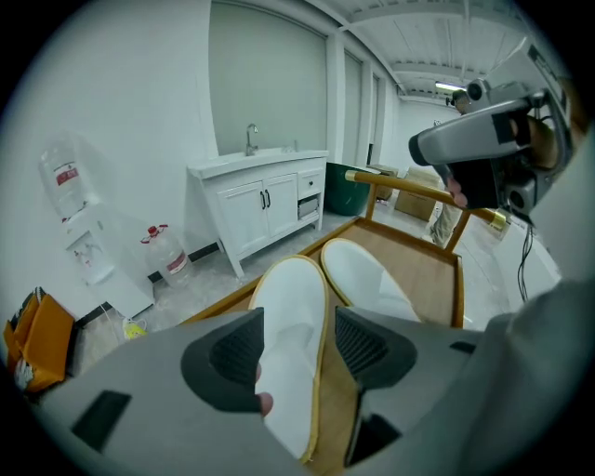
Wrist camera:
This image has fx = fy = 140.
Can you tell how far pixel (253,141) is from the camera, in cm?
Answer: 99.8 cm
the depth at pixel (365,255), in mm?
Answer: 226 mm
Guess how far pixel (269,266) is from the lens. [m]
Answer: 1.112 m
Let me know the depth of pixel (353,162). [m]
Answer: 2.508 m
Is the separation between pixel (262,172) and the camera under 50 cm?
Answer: no
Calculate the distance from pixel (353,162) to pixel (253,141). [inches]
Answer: 88.7 in
